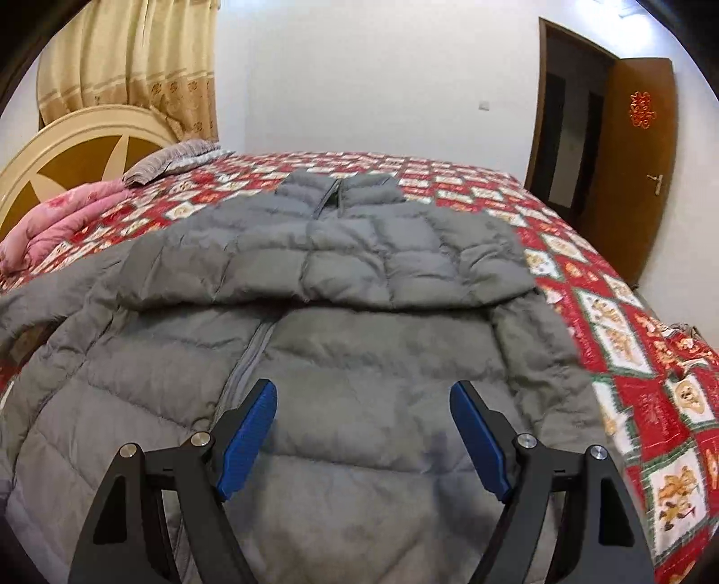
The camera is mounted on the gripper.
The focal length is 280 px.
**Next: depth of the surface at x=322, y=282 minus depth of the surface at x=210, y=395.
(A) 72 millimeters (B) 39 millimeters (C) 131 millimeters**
(A)

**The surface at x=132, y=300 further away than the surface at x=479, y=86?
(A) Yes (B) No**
(B)

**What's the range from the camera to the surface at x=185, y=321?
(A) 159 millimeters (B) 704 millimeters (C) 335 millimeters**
(A)

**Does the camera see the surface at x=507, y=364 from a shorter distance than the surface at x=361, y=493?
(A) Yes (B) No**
(B)

